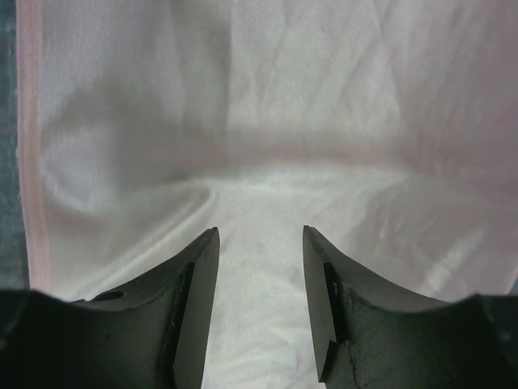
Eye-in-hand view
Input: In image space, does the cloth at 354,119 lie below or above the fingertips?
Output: Above
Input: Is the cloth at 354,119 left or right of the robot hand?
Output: Right
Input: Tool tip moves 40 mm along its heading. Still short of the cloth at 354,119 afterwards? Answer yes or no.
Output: Yes
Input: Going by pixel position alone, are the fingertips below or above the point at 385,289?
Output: Above
